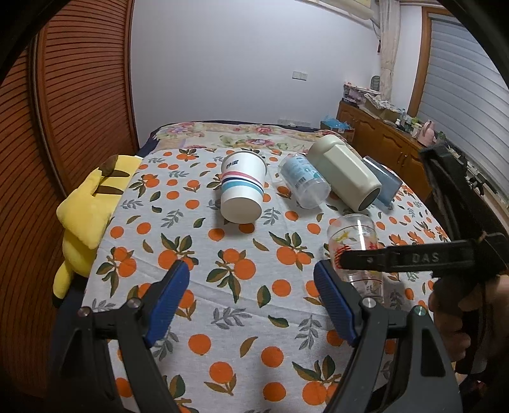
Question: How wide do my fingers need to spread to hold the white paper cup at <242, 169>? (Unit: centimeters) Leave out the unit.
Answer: 5.3

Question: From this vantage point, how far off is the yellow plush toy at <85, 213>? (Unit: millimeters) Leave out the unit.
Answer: 312

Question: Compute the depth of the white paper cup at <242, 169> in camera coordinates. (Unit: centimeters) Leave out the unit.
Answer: 25.3

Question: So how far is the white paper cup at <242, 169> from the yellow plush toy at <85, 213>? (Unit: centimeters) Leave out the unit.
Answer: 35.8

